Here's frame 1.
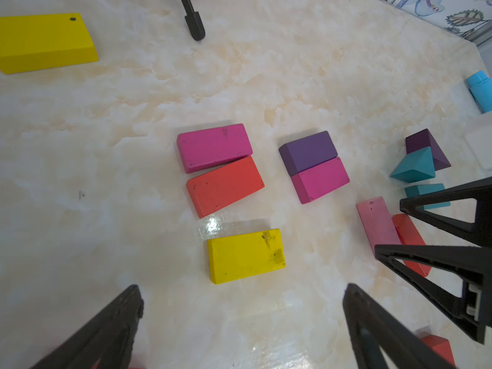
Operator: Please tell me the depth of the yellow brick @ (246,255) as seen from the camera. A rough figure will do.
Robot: 0.16 metres or so.
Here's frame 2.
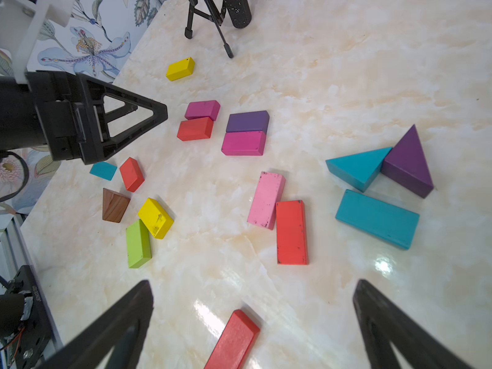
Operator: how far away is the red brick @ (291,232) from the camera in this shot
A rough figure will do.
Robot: It's about 0.22 metres away.
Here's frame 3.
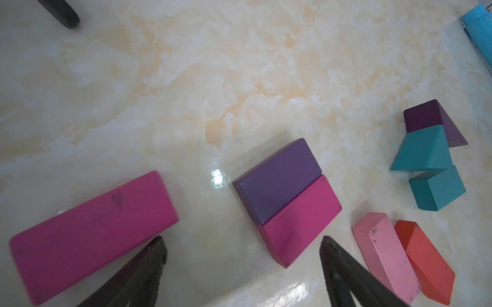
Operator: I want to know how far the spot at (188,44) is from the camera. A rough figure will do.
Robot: I'd say 0.13 metres.
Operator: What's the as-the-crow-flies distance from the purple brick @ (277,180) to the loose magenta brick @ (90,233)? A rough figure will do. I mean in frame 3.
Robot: Around 0.10 metres.
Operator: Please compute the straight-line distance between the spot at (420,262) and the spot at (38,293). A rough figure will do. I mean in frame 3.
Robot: My estimate is 0.24 metres.
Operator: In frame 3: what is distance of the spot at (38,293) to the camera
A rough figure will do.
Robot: Roughly 0.07 metres from the viewpoint.
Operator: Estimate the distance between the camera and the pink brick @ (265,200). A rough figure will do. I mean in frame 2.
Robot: I'd say 0.24 metres.
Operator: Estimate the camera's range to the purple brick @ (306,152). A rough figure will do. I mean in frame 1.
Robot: It's 0.21 metres away.
